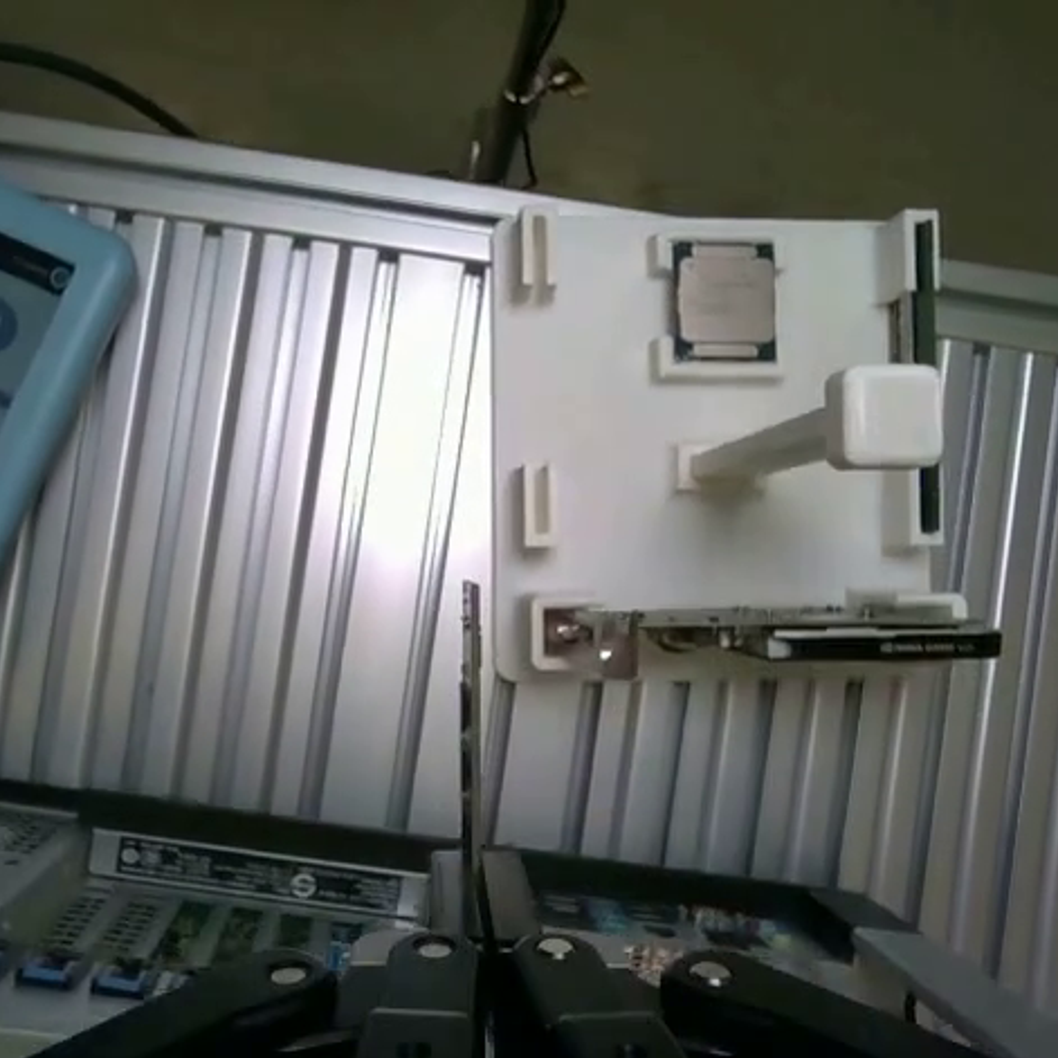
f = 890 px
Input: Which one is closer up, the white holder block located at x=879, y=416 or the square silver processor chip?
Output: white holder block
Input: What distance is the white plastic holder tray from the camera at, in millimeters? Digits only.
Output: 392
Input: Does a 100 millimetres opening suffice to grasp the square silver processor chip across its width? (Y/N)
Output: Y.
